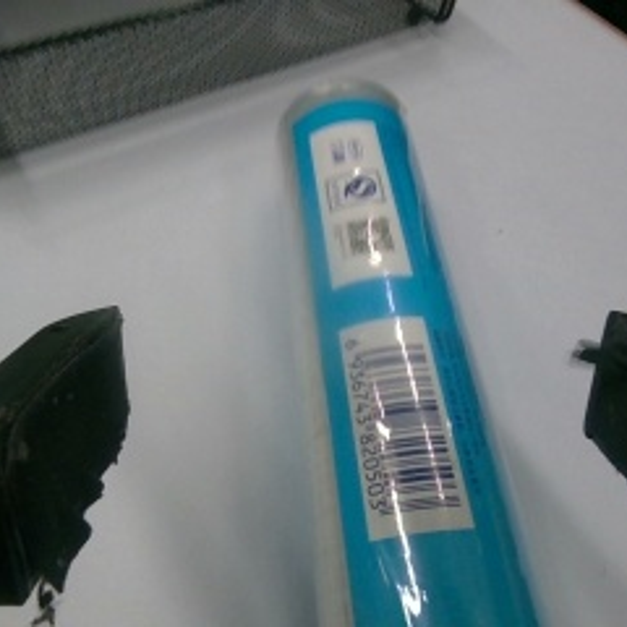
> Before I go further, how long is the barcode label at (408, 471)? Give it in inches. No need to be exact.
around 2 inches
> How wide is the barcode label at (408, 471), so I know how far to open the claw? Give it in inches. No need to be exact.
around 1 inch
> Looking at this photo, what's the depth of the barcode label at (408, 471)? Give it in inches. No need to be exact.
around 6 inches
